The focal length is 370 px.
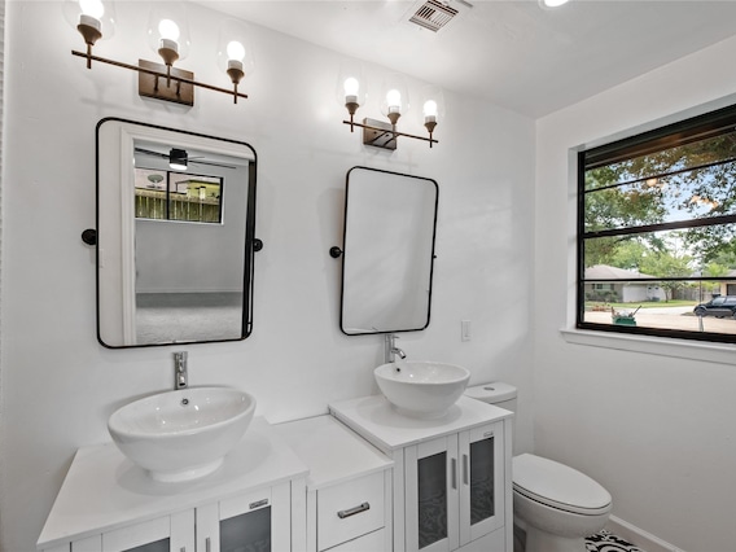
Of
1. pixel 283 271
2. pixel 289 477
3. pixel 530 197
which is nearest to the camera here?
pixel 289 477

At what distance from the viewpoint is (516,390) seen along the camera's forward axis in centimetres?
209

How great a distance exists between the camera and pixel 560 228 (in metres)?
2.29

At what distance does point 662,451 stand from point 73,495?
94.9 inches

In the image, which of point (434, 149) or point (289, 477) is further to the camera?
point (434, 149)

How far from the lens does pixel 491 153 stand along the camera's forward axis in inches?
88.9

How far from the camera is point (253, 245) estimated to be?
1502mm

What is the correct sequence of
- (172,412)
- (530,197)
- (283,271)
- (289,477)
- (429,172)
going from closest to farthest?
(289,477), (172,412), (283,271), (429,172), (530,197)

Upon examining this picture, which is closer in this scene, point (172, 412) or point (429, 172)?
point (172, 412)

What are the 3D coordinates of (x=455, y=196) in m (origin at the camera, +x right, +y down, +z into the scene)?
(0.50, -0.46, 2.11)

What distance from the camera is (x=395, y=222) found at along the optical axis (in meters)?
1.85

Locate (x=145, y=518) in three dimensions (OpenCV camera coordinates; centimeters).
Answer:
(-55, 60, 91)

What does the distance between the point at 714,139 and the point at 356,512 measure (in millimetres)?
2332

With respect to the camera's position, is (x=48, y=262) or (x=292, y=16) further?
(x=292, y=16)

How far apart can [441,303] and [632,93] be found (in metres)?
1.52

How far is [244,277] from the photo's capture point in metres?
1.49

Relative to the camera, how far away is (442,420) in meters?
1.48

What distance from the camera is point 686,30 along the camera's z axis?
5.18 feet

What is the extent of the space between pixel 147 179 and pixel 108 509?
101 centimetres

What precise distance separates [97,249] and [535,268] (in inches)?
92.8

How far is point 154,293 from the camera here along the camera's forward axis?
52.4 inches

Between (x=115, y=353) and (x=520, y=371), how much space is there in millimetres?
2173

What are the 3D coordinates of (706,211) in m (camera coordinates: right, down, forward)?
(1.66, -0.32, 1.80)
